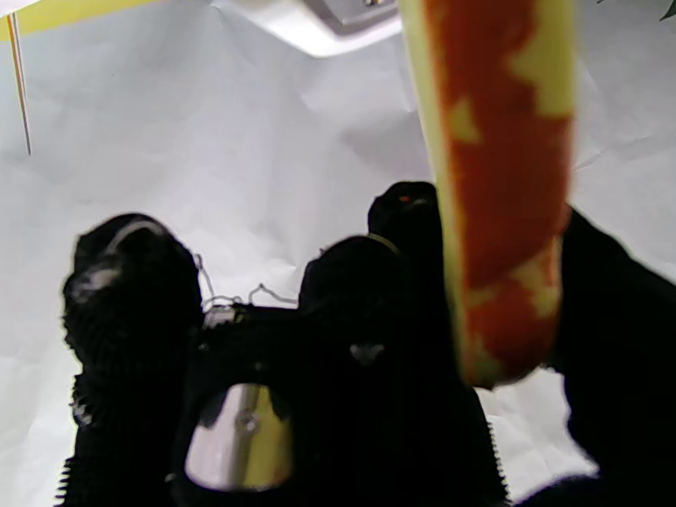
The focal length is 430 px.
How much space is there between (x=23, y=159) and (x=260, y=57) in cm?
35.1

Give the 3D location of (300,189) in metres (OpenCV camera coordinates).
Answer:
(-0.060, -0.102, 0.687)

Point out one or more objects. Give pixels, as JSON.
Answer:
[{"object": "brown crust", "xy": [498, 162]}]

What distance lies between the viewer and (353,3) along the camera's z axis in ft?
0.396

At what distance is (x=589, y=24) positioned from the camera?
2.044 ft

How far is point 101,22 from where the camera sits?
547mm

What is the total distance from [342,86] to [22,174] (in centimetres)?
46.3

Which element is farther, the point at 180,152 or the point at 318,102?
the point at 318,102

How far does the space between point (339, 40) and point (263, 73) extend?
565 millimetres

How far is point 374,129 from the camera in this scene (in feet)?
2.234

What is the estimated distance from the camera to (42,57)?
530 mm

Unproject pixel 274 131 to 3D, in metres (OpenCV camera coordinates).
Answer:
(-0.099, -0.189, 0.667)

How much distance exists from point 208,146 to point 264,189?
0.341 ft

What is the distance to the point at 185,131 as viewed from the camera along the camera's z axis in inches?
23.75

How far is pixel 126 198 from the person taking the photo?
1.919 feet

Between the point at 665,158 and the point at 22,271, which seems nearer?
the point at 22,271

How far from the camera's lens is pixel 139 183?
1.931ft
